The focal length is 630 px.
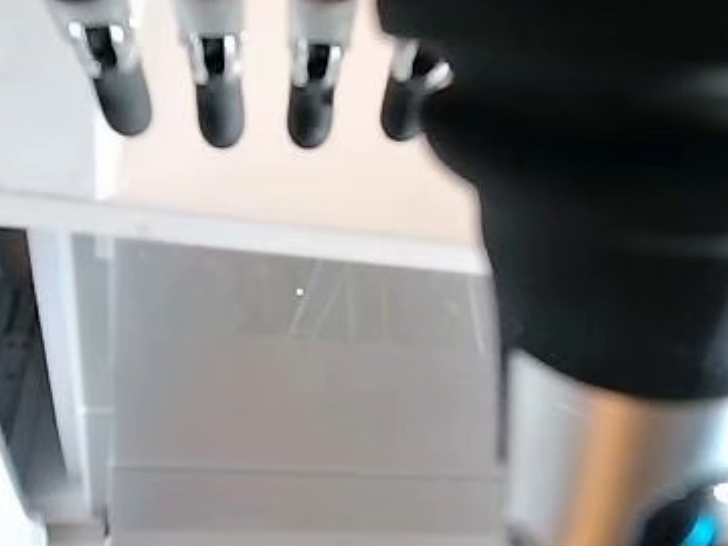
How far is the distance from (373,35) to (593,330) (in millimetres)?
203

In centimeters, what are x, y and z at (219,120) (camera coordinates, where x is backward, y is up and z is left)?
(-16.3, 3.9, 3.7)

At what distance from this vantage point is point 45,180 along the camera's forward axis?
0.603 ft

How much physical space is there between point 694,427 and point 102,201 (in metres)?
0.18

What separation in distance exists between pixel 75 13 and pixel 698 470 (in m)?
0.13

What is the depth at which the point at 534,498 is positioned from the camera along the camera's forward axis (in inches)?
3.11

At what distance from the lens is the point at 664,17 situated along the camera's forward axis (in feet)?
0.16

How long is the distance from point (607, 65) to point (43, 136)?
0.16 metres

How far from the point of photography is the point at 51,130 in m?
0.17

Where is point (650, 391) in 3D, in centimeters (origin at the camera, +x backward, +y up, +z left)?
(-6.5, -1.2, -2.8)

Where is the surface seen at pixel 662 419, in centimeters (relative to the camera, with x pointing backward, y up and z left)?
(-6.6, -1.5, -3.0)

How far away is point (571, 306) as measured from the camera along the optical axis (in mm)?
64

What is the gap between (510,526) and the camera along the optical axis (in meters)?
0.09

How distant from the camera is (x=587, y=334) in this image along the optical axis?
6.4cm

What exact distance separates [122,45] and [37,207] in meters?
0.08

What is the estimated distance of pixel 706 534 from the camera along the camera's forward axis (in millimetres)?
76

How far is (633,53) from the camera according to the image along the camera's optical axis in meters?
0.05

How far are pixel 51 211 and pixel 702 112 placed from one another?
0.18 m
